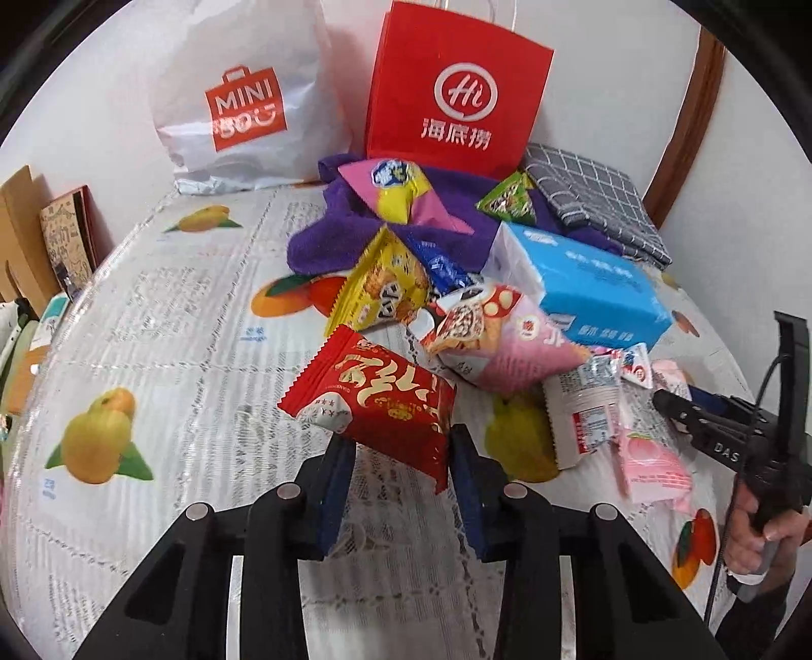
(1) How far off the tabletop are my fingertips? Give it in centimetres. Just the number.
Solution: 1.6
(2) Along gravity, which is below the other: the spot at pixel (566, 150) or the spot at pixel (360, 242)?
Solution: spot at pixel (360, 242)
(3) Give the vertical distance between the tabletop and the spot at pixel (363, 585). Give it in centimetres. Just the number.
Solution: 0.0
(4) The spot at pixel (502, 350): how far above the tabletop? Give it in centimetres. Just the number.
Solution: 3.7
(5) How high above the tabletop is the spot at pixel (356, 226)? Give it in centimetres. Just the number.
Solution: 3.3
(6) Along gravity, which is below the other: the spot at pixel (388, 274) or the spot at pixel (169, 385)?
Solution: spot at pixel (169, 385)
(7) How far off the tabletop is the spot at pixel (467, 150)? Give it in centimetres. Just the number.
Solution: 6.6
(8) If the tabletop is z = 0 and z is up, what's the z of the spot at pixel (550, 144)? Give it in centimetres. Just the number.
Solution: 10.8
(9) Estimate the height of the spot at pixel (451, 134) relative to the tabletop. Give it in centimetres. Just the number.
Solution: 8.4
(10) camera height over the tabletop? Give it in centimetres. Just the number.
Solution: 13.6
